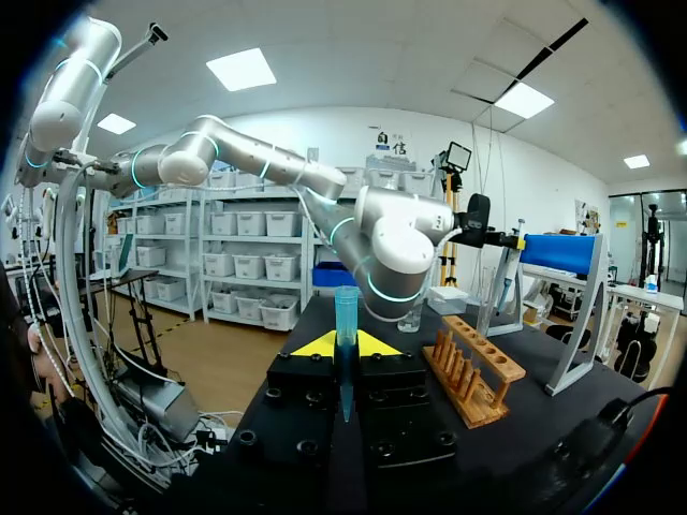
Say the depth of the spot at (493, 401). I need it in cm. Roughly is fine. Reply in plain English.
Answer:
From where the picture was taken, the spot at (493, 401) is about 22 centimeters away.
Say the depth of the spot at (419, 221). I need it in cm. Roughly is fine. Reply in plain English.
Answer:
From where the picture was taken, the spot at (419, 221) is about 40 centimeters away.
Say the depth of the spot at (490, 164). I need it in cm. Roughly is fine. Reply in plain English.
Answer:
From where the picture was taken, the spot at (490, 164) is about 246 centimeters away.
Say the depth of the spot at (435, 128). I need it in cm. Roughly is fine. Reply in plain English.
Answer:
From where the picture was taken, the spot at (435, 128) is about 243 centimeters away.
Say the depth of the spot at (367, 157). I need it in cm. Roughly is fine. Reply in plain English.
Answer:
From where the picture was taken, the spot at (367, 157) is about 246 centimeters away.
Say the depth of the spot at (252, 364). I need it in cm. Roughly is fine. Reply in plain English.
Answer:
From where the picture was taken, the spot at (252, 364) is about 147 centimeters away.
